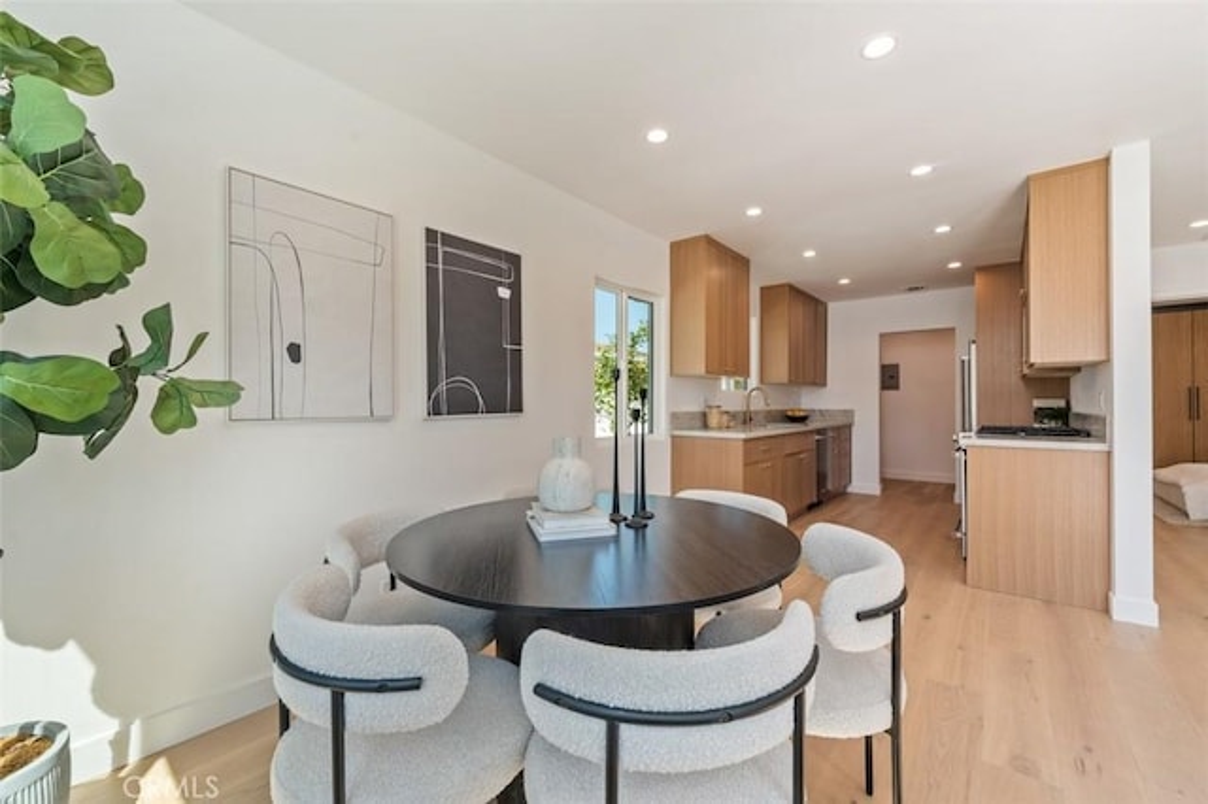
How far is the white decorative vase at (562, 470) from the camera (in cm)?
157.1
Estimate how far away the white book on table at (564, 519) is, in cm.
148.6
